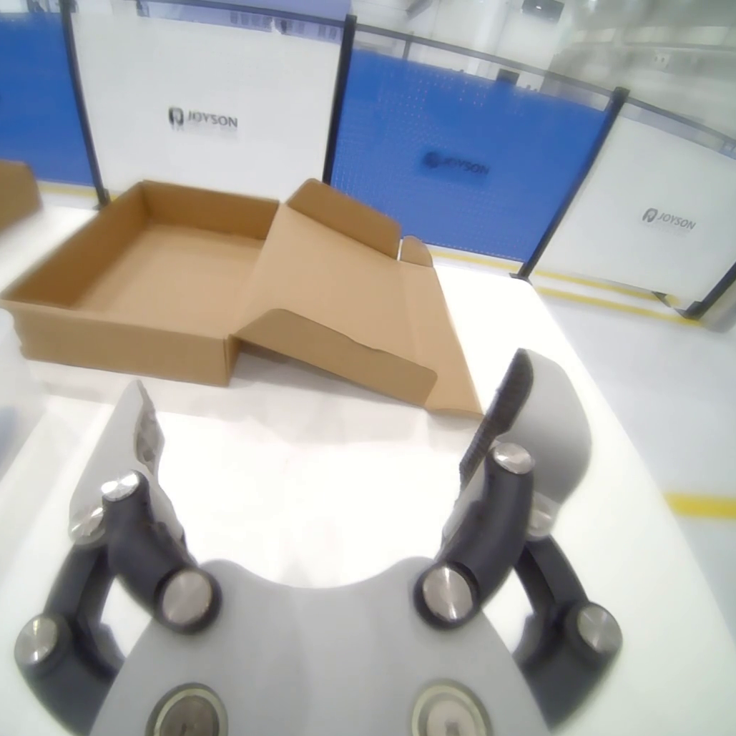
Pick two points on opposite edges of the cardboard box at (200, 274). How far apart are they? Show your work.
Actual span ≈ 49.0 cm
Endpoints: (50, 257), (444, 304)
Apparent span = sqrt((444 - 50)^2 + (304 - 257)^2) = 397 px
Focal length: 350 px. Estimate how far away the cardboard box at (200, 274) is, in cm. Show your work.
Distance from the camera = focal length * actual span / apparent span = 350 * 49.0 / 397 = 43.2 cm
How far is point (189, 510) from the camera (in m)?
0.26
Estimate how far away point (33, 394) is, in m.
0.28
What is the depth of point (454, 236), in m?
2.36
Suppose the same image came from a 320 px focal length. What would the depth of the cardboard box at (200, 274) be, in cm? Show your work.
Distance from the camera = focal length * actual span / apparent span = 320 * 49.0 / 397 = 39.5 cm
